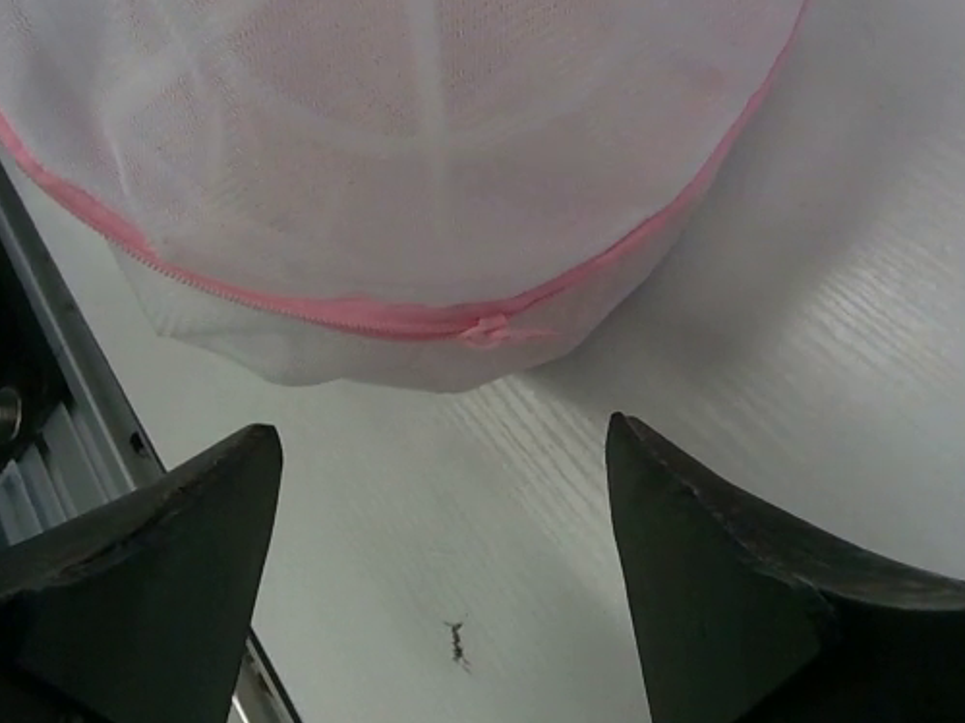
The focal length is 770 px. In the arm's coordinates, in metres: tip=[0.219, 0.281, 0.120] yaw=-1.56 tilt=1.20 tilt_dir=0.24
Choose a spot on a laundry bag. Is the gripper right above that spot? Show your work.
Laundry bag: pixel (428, 101)
Going straight down, the gripper lands at: (612, 471)
Offset right in the image: about 0.017 m (measured parallel to the ground, though from here the point appears left of the landing spot)
Offset up in the image: about 0.053 m
Image right, in the arm's axes = (cos(yaw), sin(yaw)) = (cos(-1.56), sin(-1.56)) = (0.011, -1.000)
Image up, in the arm's axes = (-sin(yaw), cos(yaw)) = (1.000, 0.011)
Move = offset right * image right + offset up * image up = 0.017 * (0.011, -1.000) + 0.053 * (1.000, 0.011) = (0.053, -0.016) m
Goal = tip + move = (0.219, 0.281) + (0.053, -0.016) = (0.272, 0.265) m
Length of the move = sqrt(0.053^2 + (-0.016)^2) = 0.055 m
Lined up (within 0.02 m)? 0.055 >= 0.02, so no
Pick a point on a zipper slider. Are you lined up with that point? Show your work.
Zipper slider: pixel (484, 331)
Going straight down, the gripper lands at: (612, 471)
Offset right in the image: about 0.006 m (measured parallel to the ground, though from here the point appears left of the landing spot)
Offset up in the image: about 0.022 m
Image right, in the arm's axes = (cos(yaw), sin(yaw)) = (cos(-1.56), sin(-1.56)) = (0.011, -1.000)
Image up, in the arm's axes = (-sin(yaw), cos(yaw)) = (1.000, 0.011)
Move = offset right * image right + offset up * image up = 0.006 * (0.011, -1.000) + 0.022 * (1.000, 0.011) = (0.022, -0.006) m
Goal = tip + move = (0.219, 0.281) + (0.022, -0.006) = (0.241, 0.275) m
Length of the move = sqrt(0.022^2 + (-0.006)^2) = 0.023 m
Lined up (within 0.02 m)? 0.023 >= 0.02, so no
